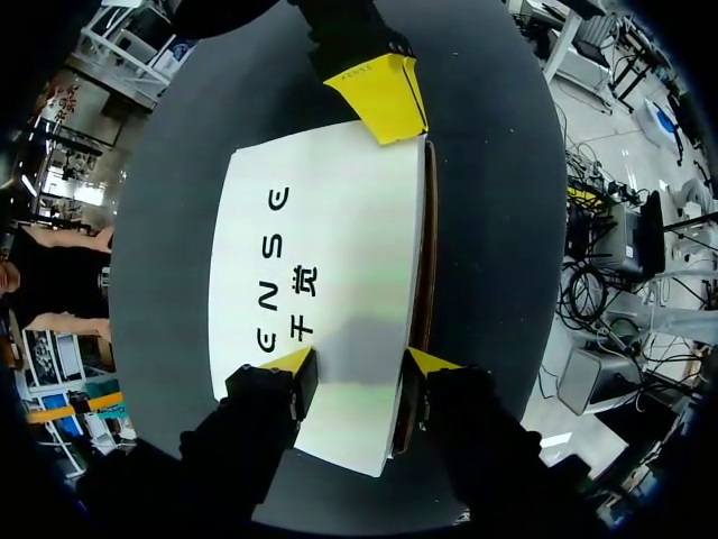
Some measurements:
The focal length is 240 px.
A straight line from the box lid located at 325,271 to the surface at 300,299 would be 1.9 centimetres long.
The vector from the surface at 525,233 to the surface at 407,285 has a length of 11.1 centimetres.
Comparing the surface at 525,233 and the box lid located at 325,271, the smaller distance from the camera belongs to the box lid located at 325,271.
